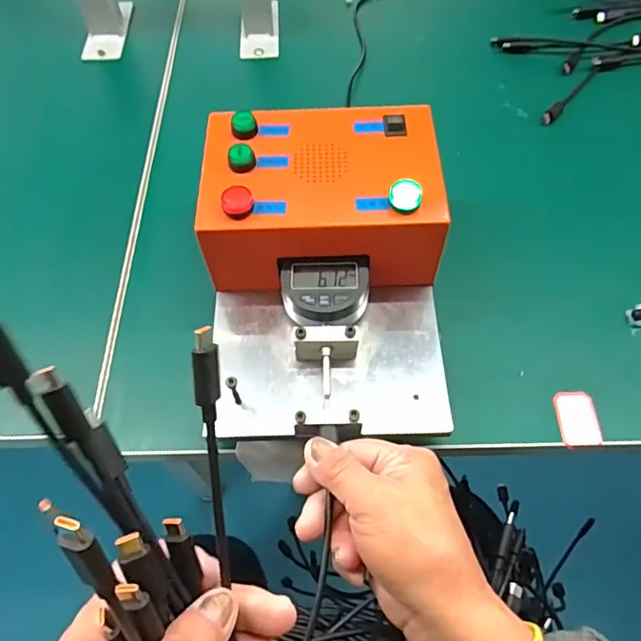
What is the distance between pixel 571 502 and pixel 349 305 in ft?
2.923

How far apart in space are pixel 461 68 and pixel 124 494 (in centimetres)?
50.0

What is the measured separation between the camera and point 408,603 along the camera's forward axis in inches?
9.55

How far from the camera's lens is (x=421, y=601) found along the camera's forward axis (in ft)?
0.777

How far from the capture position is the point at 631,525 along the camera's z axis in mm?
975

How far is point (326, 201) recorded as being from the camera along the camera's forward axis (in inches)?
12.70

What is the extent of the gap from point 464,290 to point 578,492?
75.8 cm

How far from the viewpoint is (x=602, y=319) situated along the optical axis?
0.384 metres

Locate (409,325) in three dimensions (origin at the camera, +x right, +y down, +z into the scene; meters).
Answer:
(0.059, 0.003, 0.351)

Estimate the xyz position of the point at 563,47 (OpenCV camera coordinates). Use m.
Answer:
(0.243, -0.274, 0.532)

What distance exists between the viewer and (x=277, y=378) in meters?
0.336

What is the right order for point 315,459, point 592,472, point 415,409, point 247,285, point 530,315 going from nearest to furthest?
point 315,459 → point 415,409 → point 247,285 → point 530,315 → point 592,472

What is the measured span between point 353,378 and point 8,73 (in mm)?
891

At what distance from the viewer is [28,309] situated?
1.171 metres

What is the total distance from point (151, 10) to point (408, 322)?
74.6cm

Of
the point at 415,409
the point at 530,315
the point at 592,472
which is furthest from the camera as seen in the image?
the point at 592,472

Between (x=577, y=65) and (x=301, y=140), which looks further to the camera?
(x=577, y=65)

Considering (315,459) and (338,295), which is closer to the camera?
(315,459)

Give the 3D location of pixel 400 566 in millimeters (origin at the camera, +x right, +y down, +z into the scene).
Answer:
(36, 111, 240)

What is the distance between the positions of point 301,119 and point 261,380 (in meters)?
0.176

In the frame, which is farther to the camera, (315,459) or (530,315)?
(530,315)

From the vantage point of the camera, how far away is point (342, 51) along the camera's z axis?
1.773ft

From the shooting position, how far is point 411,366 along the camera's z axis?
0.337 metres
